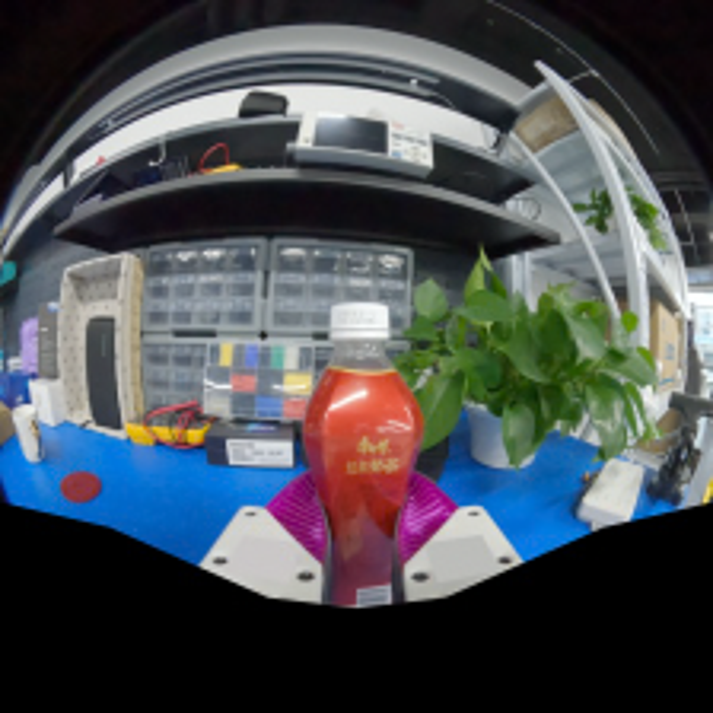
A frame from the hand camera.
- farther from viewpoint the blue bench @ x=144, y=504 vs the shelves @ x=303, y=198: The shelves.
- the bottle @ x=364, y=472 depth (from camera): 96 millimetres.
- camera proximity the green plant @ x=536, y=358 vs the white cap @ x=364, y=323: The white cap.
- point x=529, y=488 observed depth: 312 millimetres.
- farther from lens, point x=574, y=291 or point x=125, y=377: Point x=574, y=291.
